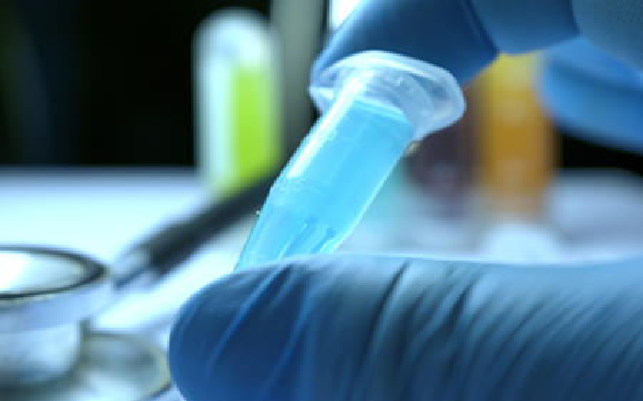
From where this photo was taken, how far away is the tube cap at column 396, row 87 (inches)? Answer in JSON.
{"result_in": 5.1}
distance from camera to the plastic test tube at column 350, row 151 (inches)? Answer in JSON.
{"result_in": 5.0}
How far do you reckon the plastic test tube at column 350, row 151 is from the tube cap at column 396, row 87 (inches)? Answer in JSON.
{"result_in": 0.3}
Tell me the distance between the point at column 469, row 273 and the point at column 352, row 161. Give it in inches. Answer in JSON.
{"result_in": 0.6}
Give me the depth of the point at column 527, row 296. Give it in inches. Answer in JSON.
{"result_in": 4.8}
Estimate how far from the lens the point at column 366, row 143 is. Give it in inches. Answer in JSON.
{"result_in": 5.0}
